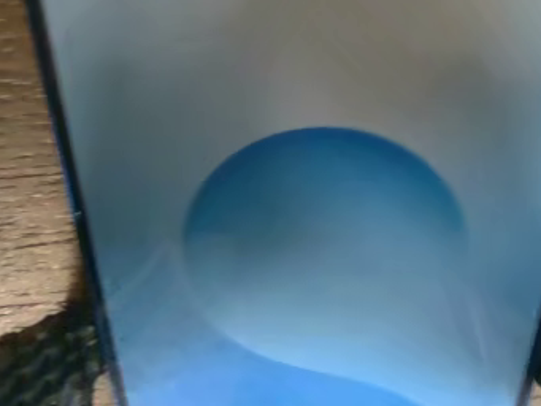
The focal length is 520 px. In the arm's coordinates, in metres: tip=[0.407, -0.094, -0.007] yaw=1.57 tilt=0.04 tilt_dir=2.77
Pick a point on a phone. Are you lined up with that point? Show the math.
Phone: at (332, 64)
Where the gripper would land: (323, 345)
Error right in the image ~ 0.001 m
Error up in the image ~ 0.054 m
Image right, in the arm's axes = (cos(yaw), sin(yaw)) = (cos(1.57), sin(1.57)) = (0.001, 1.000)
Image up, in the arm's axes = (-sin(yaw), cos(yaw)) = (-1.000, 0.001)
Move = error right * image right + error up * image up = 0.001 * (0.001, 1.000) + 0.054 * (-1.000, 0.001) = (-0.054, 0.001) m
Goal = tip + move = (0.407, -0.094) + (-0.054, 0.001) = (0.353, -0.093) m
Length of the move = sqrt((-0.054)**2 + 0.001**2) = 0.054 m
Lined up (within 0.02 m)? 0.054 >= 0.02, so no
